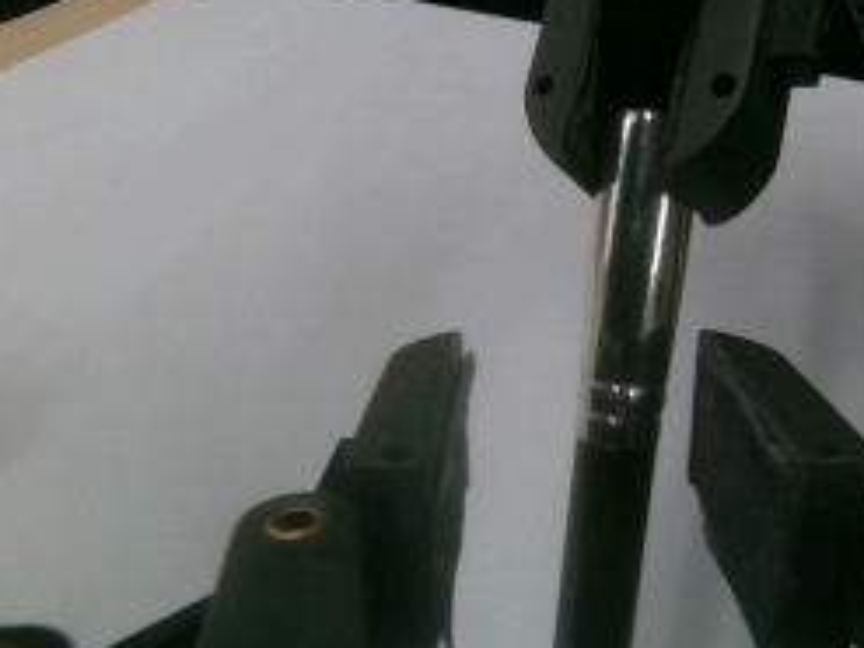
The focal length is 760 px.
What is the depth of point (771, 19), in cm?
9.8
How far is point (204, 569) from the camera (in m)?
0.205
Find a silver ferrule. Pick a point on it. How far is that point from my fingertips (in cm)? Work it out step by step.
Where the fingertips would meet: pixel (572, 397), depth ≈ 11.4 cm
Silver ferrule: pixel (638, 260), depth ≈ 10.2 cm
Forward = object depth - fingertip depth = 10.2 - 11.4 = -1.2 cm
Right of the fingertips ≈ 0.8 cm
Down from the fingertips ≈ -1.9 cm
Distance = √(forward² + right² + down²) = √((-1.2)² + 0.8² + (-1.9)²) = 2.4 cm
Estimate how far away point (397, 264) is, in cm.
30.8
